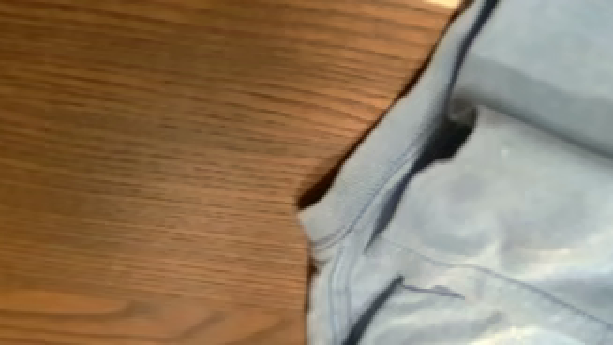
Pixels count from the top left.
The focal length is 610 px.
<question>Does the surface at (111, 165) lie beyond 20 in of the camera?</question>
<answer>no</answer>
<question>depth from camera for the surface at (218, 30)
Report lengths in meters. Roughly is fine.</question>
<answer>0.21 m</answer>
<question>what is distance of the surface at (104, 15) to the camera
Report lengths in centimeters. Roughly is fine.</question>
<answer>21 cm</answer>
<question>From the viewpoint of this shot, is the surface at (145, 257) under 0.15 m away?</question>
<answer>no</answer>
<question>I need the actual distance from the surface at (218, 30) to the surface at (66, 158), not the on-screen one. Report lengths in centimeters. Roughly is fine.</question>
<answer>8 cm</answer>
